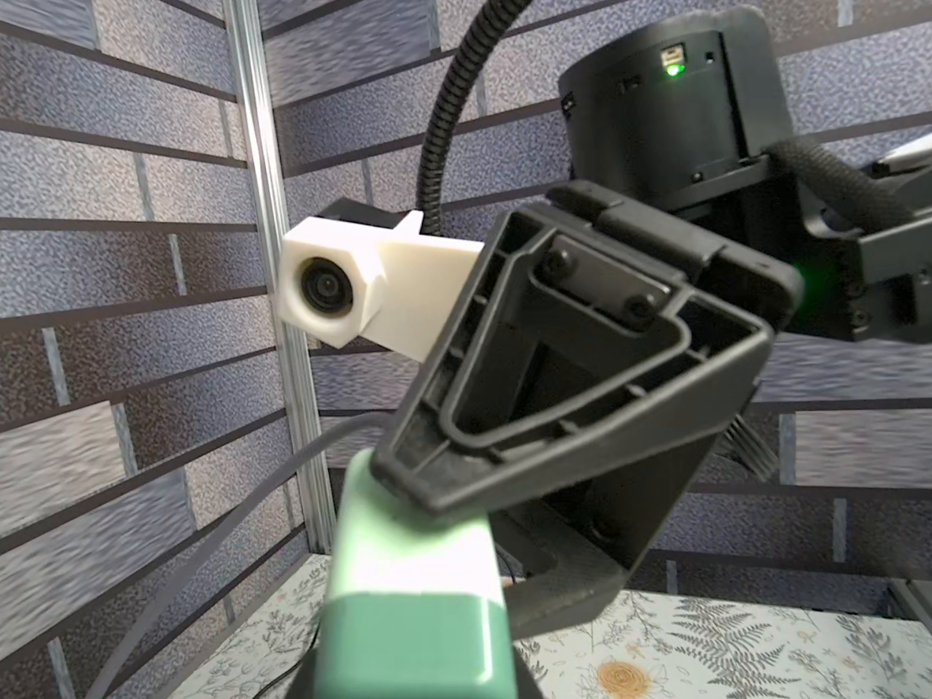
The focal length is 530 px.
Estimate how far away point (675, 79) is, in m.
0.174
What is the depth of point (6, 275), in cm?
48.1
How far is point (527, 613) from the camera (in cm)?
12.4
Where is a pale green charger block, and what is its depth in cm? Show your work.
Position in the image: (414, 651)
Endpoints: (321, 636), (511, 651)
Size in pixels = √((511 − 321)² + (651 − 636)²) = 191 px
Real size ≈ 2.5 cm
Distance from the camera = focal length × real size / size in pixels = 530 × 2.5 / 191 = 6.9 cm
